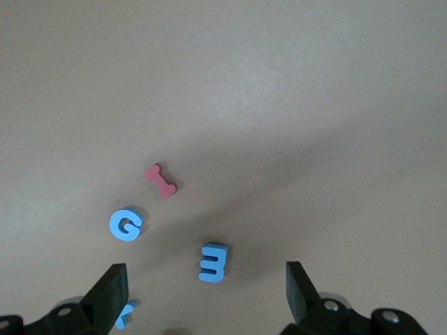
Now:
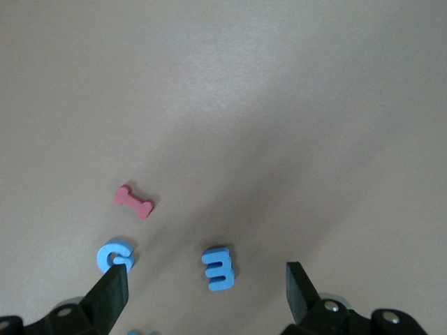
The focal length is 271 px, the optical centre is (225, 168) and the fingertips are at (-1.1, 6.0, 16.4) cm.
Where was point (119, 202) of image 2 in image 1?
[148, 177]
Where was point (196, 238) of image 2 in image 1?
[202, 231]
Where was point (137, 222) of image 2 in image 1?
[156, 199]
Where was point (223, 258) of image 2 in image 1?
[220, 255]
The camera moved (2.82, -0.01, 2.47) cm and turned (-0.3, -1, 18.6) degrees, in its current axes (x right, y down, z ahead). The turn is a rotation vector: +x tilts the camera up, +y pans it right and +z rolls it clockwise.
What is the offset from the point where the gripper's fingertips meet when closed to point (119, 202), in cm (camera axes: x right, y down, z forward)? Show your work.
Match in image 1: (148, 177)
Lens distortion: small
Without the rotation = (148, 177) rotated by (0.3, 1, -18.6) degrees = (160, 199)
Shift in x = 160 - 119 = 41 px
Pixels from centre = 160 - 225 = -65 px
Depth = (focal length × move right - pixels from centre × move ahead) / shift = (271 × 2.82 - (-65) × 2.47) / 41 = (764.22 - (-160.55)) / 41 = 924.77 / 41 = 22.6 cm
Right of the camera = (x - centre x) × depth / focal length = (119 - 225) × 22.6 / 271 = -8.8 cm
Down from the camera = (y - centre y) × depth / focal length = (202 - 168) × 22.6 / 271 = 2.8 cm
From the fingertips = (right, down, depth) - fingertips = (-8.8, 2.8, 22.6) - (-1.1, 6.0, 16.4) = (-7.7, -3.2, 6.2) cm
If I closed now, would that point be between the fingertips? no
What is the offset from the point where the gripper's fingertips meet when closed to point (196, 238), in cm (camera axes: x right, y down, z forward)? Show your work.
Match in image 1: (202, 231)
Lens distortion: small
Without the rotation = (202, 231) rotated by (0.3, 1, -18.6) degrees = (228, 233)
Shift in x = 228 - 196 = 32 px
Pixels from centre = 228 - 225 = 3 px
Depth = (focal length × move right - pixels from centre × move ahead) / shift = (271 × 2.82 - 3 × 2.47) / 32 = (764.22 - 7.41) / 32 = 756.81 / 32 = 23.7 cm
Right of the camera = (x - centre x) × depth / focal length = (196 - 225) × 23.7 / 271 = -2.5 cm
Down from the camera = (y - centre y) × depth / focal length = (238 - 168) × 23.7 / 271 = 6.1 cm
From the fingertips = (right, down, depth) - fingertips = (-2.5, 6.1, 23.7) - (-1.1, 6.0, 16.4) = (-1.4, 0.1, 7.3) cm
If I closed now, would that point be between the fingertips? no
